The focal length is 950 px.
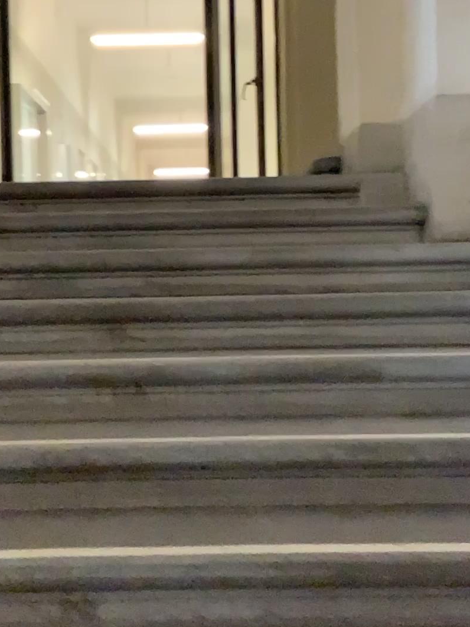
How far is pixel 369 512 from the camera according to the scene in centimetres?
195

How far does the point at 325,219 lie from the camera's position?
10.8 ft

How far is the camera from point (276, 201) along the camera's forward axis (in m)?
3.49

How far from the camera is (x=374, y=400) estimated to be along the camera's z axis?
228 cm

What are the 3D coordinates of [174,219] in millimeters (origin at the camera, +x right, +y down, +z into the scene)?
(-211, -327, 3293)

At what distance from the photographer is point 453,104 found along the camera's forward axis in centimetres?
307

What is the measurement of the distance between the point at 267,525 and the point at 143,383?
2.06ft

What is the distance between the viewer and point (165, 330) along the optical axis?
2580 millimetres

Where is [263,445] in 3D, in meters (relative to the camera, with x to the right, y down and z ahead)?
(0.06, 0.29, 2.09)

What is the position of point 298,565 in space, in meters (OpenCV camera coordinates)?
(0.11, 0.44, 1.69)

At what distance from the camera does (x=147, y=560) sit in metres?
1.72

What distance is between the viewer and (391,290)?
9.07 ft

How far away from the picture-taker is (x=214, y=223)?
10.7 feet
